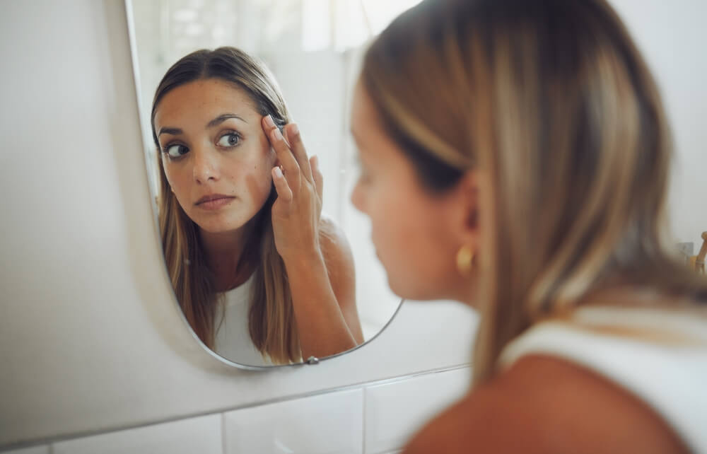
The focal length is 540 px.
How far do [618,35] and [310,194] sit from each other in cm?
36

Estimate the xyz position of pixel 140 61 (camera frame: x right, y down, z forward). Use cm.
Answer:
(-22, -17, 55)

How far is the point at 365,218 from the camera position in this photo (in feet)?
2.12

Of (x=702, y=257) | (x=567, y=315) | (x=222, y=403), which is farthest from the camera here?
(x=702, y=257)

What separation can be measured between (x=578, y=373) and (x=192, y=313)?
17.4 inches

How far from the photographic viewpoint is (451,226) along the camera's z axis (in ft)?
1.29

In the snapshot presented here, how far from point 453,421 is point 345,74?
0.44m

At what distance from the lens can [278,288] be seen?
24.5 inches

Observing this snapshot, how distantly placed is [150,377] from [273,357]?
0.46 feet

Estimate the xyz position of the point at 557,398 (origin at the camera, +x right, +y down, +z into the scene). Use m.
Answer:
(0.10, 0.09, 0.27)

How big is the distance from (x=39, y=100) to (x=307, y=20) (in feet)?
0.95

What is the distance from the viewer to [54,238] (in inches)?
22.3

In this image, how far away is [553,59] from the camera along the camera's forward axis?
34cm

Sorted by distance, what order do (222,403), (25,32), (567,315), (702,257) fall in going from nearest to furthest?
(567,315), (25,32), (222,403), (702,257)

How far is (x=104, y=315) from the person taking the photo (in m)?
0.60

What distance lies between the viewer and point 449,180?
37cm

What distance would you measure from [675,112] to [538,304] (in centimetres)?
78

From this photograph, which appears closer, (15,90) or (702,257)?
(15,90)

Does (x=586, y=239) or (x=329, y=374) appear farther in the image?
(x=329, y=374)

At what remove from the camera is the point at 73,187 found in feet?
1.86

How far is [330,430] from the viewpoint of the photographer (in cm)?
72

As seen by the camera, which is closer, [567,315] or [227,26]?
[567,315]

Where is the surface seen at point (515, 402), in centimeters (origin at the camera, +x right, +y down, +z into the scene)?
(8, 9, 28)
